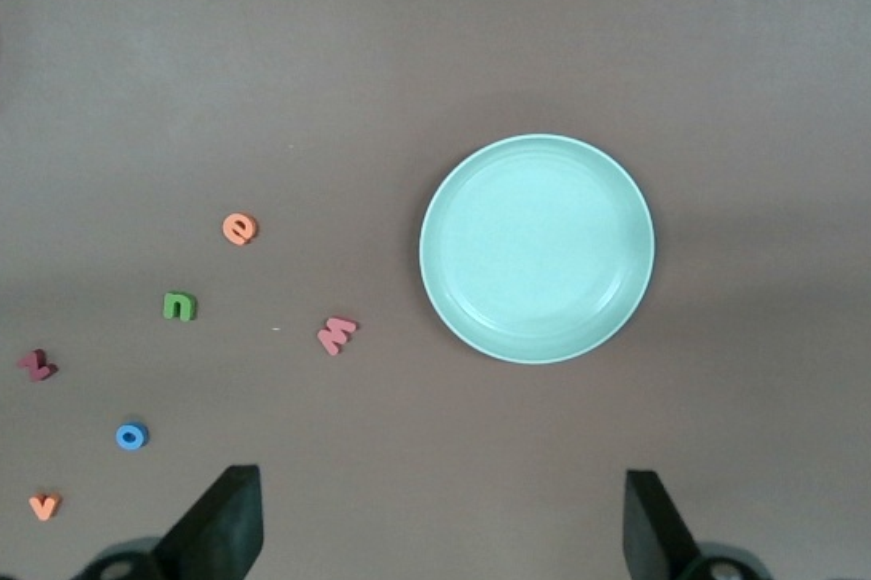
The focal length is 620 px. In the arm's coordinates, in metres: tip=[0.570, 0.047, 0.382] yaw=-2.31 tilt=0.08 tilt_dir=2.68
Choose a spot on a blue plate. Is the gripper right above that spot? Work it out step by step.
Blue plate: at (536, 231)
Spot straight below the gripper: (462, 244)
Offset right in the image ≈ 0.065 m
Offset up in the image ≈ 0.010 m
Image right, in the arm's axes = (cos(yaw), sin(yaw)) = (cos(-2.31), sin(-2.31)) = (-0.674, -0.739)
Image up, in the arm's axes = (-sin(yaw), cos(yaw)) = (0.739, -0.674)
Move = offset right × image right + offset up × image up = 0.065 × (-0.674, -0.739) + 0.010 × (0.739, -0.674) = (-0.036, -0.055) m
Target = tip + move = (0.570, 0.047) + (-0.036, -0.055) = (0.534, -0.008) m
Length of the move = √((-0.036)² + (-0.055)²) = 0.066 m
Lined up (within 0.02 m)? 0.066 ≥ 0.02, so no
